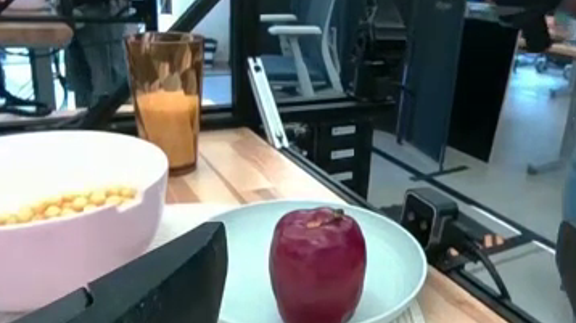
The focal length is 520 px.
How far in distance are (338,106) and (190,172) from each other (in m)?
0.349

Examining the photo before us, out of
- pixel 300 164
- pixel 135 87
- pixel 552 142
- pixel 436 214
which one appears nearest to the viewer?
pixel 436 214

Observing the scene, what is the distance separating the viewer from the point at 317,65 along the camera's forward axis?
3.465 m

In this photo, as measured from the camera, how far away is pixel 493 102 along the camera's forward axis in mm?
3290

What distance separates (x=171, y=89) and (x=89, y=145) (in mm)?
148

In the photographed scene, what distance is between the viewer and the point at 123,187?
0.461m

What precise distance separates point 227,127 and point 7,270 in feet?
1.718

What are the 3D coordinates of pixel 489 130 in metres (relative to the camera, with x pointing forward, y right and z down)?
(3.342, 1.345, -0.204)

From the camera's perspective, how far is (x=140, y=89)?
0.608m

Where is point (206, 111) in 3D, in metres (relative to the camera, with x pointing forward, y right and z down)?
(0.857, -0.128, -0.080)

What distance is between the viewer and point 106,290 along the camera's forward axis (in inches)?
3.06

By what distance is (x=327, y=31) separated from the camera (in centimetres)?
340.5

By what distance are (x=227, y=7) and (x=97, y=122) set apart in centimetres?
25.6

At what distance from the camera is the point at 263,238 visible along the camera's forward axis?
479 millimetres

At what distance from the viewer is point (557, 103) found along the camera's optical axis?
12.479 feet

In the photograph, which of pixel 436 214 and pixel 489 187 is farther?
pixel 489 187

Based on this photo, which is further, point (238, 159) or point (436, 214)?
point (238, 159)

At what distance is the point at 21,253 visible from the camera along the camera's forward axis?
1.078 ft

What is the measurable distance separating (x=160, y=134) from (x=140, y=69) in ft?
0.251

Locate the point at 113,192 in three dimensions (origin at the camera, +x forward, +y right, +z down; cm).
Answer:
(46.5, -14.8, 2.6)

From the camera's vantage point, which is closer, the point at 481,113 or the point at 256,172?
the point at 256,172

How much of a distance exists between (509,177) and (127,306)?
3444 mm

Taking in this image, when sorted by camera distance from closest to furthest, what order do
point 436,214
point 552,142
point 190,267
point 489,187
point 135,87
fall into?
point 190,267
point 436,214
point 135,87
point 489,187
point 552,142
